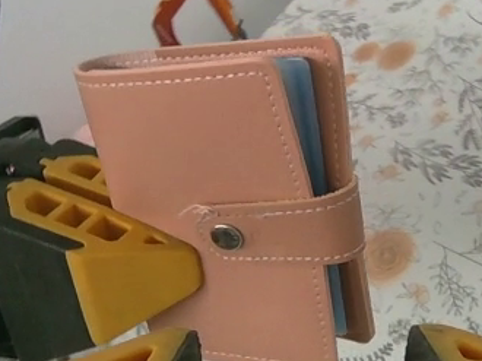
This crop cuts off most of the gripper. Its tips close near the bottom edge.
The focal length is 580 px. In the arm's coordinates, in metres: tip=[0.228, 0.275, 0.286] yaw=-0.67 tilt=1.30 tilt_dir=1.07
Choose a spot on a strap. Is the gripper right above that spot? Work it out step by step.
Strap: pixel (297, 230)
Where the gripper would land: below the picture
Offset right in the picture: about -0.024 m
Offset up in the picture: about 0.059 m
Picture right, in the arm's axes = (cos(yaw), sin(yaw)) = (cos(-0.67), sin(-0.67)) = (0.784, -0.621)
Picture up, in the arm's axes = (-sin(yaw), cos(yaw)) = (0.621, 0.784)
Move = offset right * picture right + offset up * picture up = -0.024 * (0.784, -0.621) + 0.059 * (0.621, 0.784) = (0.018, 0.061) m
Target = tip + move = (0.228, 0.275) + (0.018, 0.061) = (0.246, 0.336) m
Distance to move = sqrt(0.018^2 + 0.061^2) = 0.064 m
Lined up (within 0.02 m)? 0.064 >= 0.02, so no
